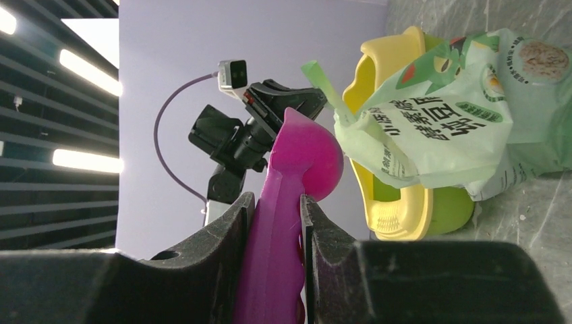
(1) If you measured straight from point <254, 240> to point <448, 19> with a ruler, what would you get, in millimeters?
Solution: ~583 millimeters
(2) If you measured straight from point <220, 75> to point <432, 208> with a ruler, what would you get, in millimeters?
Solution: ~362 millimeters
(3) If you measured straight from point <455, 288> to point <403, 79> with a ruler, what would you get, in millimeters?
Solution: ~352 millimeters
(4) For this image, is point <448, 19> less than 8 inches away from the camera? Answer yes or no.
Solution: No
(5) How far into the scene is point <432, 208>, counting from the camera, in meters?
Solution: I'd say 0.39 meters.
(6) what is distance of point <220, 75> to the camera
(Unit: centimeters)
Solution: Depth: 45 centimeters.
